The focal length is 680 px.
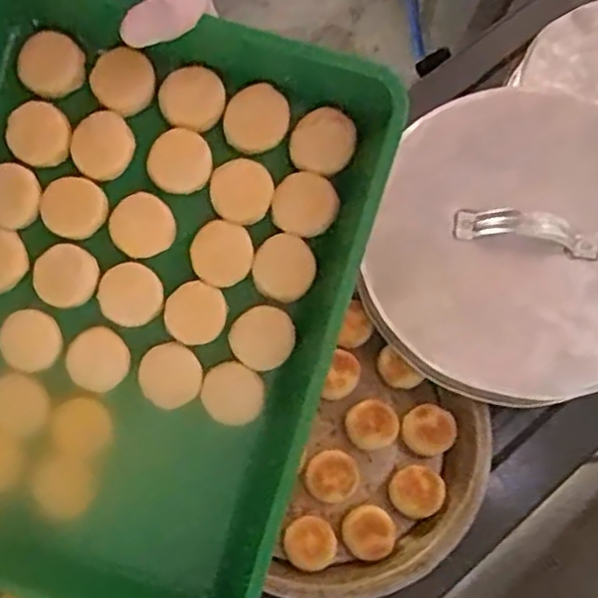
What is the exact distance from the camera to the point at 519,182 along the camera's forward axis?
60.2 centimetres

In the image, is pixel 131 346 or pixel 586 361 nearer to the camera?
pixel 131 346

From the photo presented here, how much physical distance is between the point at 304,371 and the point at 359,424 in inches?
6.22

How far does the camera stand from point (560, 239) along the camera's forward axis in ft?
1.863

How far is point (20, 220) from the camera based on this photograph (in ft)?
1.346

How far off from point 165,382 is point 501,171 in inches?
13.57

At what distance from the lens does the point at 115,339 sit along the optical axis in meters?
0.418

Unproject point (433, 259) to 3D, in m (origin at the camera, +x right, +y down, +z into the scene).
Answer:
(0.101, -0.028, 0.567)

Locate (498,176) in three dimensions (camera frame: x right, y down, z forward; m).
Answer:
(0.157, -0.096, 0.603)

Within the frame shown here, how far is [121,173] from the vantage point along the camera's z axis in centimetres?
42.1

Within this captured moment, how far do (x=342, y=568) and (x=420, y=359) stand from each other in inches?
6.74

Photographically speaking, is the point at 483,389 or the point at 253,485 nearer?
the point at 253,485

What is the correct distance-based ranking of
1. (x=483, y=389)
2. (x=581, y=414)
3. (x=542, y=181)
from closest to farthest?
(x=483, y=389) → (x=542, y=181) → (x=581, y=414)

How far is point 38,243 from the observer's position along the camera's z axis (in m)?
0.412

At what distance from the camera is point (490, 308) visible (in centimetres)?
56.3

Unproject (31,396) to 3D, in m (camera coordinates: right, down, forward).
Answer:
(-0.178, 0.065, 0.423)

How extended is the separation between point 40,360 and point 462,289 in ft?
1.084

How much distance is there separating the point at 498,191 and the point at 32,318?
0.387 metres

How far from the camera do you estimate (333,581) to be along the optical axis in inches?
19.70

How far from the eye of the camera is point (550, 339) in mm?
555

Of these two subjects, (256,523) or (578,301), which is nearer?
(256,523)

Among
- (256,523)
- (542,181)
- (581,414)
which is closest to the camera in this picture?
(256,523)

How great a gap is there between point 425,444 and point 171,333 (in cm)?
23.8
